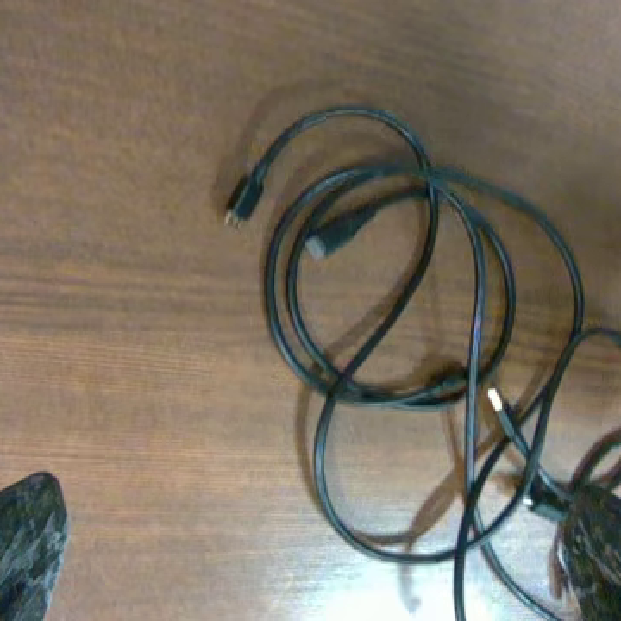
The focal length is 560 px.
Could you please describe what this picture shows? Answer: Tangled black cables with connectors on their ends lie on a brown wood-grain surface, with the gripper's dark, mottled fingertips at the lower left and lower right edges.
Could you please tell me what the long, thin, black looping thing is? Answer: It is a black cable.
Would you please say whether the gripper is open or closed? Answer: It is open.
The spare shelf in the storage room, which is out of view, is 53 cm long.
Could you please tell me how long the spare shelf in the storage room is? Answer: The spare shelf is 53 cm long.
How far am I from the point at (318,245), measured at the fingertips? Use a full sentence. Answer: Measured at the fingertips, my distance to the point at (318,245) is 0.229 m.
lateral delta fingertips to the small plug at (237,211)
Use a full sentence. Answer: Measured left/right from the fingertips, the small plug at (237,211) sits 0.048 m to the left.
